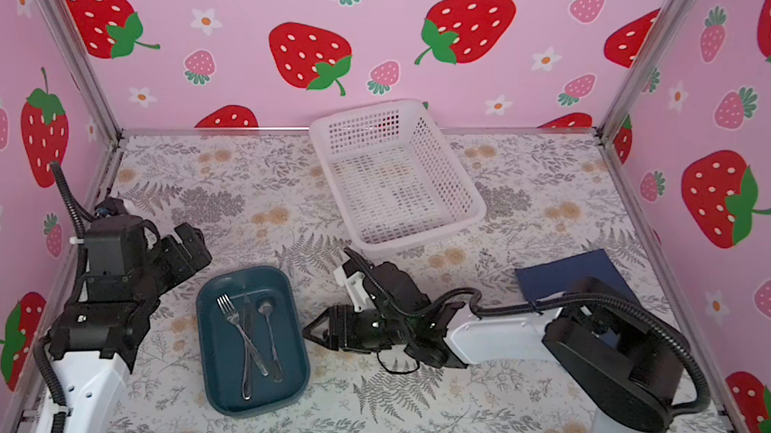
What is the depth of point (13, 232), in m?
0.862
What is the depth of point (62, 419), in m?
0.454
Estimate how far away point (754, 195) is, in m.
0.836
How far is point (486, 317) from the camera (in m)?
0.623
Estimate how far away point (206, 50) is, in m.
1.114
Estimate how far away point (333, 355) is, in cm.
90.0
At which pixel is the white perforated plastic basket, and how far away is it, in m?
(396, 182), 1.138 m
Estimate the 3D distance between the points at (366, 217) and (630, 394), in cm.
65.1
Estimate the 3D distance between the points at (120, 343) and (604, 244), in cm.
92.6
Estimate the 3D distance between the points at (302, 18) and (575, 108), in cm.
67.7
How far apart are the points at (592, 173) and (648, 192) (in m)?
0.117
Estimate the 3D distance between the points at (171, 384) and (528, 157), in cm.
88.7
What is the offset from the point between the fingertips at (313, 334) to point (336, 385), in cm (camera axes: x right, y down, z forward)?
3.8, 8.4, -0.1
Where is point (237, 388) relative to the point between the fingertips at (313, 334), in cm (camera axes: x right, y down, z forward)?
-12.6, 8.7, -0.8
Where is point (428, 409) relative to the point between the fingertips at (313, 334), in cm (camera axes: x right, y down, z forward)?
18.7, 11.4, -2.9
